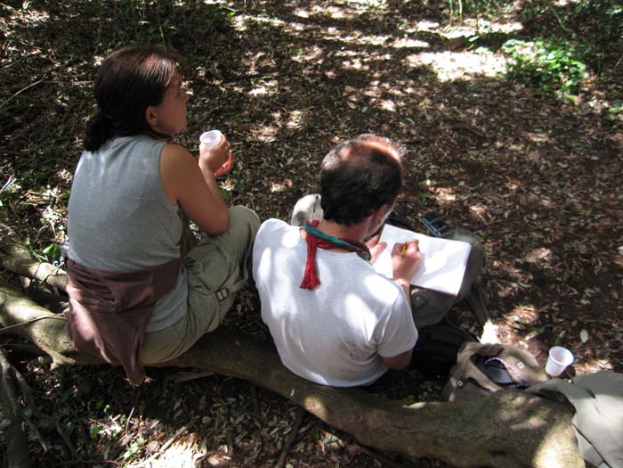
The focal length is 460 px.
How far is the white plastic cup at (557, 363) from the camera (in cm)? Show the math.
Endpoints: (558, 346), (558, 377)
Actual size ~ 17.6 cm
Apparent size = 377 - 346 = 31 px
Distance from the camera = focal length * actual size / apparent size = 460 * 17.6 / 31 = 261.2 cm
